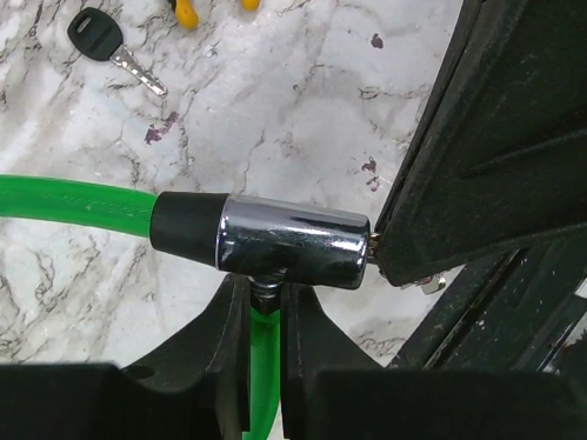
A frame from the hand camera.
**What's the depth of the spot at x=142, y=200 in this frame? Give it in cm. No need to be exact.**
13

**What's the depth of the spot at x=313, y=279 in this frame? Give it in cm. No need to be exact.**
12

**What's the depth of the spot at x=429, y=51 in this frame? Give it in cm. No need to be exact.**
30

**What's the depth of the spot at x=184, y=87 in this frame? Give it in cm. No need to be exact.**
28

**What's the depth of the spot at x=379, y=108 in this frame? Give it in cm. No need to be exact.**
30

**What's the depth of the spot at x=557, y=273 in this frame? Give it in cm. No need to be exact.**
32

